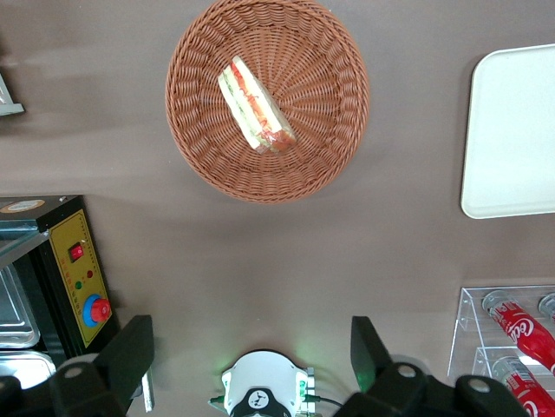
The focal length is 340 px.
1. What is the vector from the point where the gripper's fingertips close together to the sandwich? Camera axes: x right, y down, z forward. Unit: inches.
(-0.3, -6.4, 10.4)
